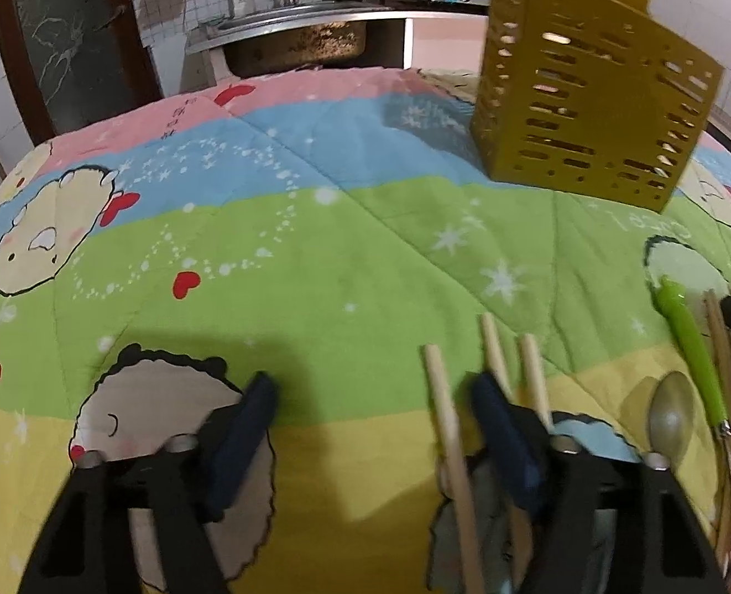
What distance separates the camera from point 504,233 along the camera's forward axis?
0.155m

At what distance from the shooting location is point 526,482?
6.6 cm

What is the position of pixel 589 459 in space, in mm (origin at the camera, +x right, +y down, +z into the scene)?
(55, 40, 63)

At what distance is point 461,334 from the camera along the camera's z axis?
0.126 meters

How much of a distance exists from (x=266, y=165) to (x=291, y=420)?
14.8 centimetres

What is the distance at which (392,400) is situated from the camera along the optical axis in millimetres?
113

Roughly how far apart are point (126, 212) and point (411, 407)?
0.659 feet

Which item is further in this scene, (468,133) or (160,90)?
(160,90)

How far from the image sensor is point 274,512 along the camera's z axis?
3.57 inches

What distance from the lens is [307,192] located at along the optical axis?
17.3 cm

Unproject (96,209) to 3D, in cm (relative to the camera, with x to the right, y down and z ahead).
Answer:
(-18.9, -6.0, 17.9)

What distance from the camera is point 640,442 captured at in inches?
3.66

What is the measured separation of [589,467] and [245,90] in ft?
1.143

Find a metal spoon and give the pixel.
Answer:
(668, 420)

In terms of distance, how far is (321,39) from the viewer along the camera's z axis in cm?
76.6

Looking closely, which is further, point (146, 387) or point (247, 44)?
point (247, 44)

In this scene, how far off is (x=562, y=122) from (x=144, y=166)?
0.926 feet

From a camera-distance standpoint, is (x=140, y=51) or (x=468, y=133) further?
(x=140, y=51)
